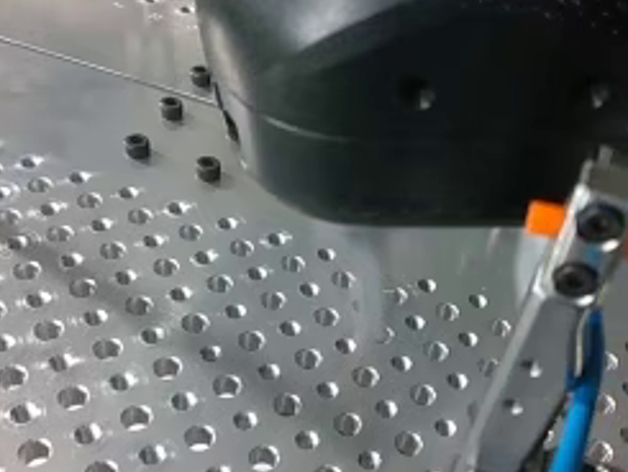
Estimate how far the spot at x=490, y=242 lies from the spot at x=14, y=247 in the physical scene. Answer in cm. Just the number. 17.9
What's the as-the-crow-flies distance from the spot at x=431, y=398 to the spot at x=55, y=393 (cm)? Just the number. 11.6
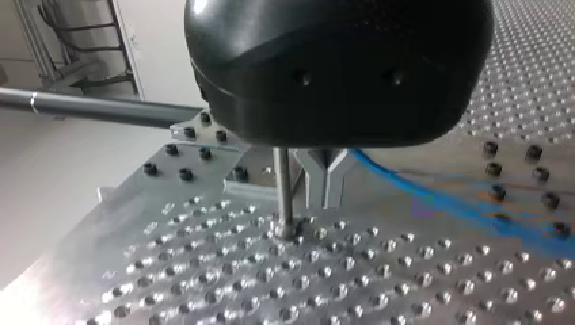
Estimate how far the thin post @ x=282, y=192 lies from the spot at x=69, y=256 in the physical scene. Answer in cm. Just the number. 12.9
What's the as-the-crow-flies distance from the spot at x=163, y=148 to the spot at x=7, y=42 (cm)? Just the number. 243.6
